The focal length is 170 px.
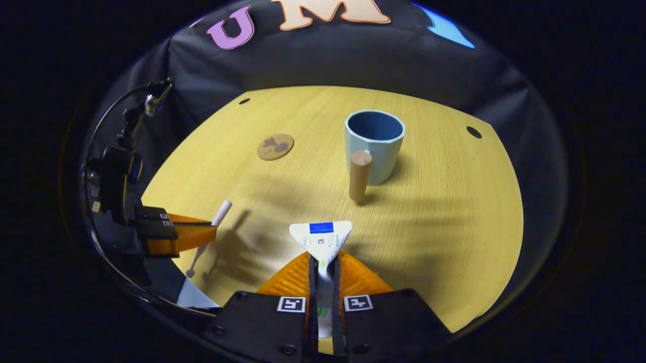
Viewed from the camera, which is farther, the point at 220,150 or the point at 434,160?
the point at 220,150

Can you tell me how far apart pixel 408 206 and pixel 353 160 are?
129mm

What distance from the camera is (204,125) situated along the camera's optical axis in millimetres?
474

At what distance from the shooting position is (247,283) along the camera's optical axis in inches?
6.83

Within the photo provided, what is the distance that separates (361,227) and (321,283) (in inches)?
4.90

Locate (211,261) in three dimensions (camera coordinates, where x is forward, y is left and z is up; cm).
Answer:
(19.4, 19.0, -14.5)

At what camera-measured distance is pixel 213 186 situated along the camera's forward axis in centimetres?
28.6

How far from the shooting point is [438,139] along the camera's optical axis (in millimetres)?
283

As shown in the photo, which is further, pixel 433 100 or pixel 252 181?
pixel 433 100

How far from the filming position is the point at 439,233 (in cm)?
18.0

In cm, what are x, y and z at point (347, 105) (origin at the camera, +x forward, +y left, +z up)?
(39.9, -6.8, 25.5)

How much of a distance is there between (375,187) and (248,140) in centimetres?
32.2

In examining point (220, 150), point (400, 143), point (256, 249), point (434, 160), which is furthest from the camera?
point (220, 150)

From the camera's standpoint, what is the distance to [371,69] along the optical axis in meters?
0.379

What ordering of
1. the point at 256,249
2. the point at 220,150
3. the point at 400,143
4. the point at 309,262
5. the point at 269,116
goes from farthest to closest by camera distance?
the point at 269,116 > the point at 220,150 > the point at 256,249 > the point at 400,143 > the point at 309,262

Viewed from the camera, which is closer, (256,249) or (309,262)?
(309,262)

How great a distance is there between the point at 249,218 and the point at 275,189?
0.234 ft

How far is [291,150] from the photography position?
31.4cm

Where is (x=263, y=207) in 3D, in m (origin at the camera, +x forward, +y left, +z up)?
(0.245, 0.097, -0.041)

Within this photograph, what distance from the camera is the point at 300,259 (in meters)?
0.117

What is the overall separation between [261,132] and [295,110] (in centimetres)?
12.8

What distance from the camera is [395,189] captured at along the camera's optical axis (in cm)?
23.3

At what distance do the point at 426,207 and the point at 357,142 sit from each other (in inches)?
5.96
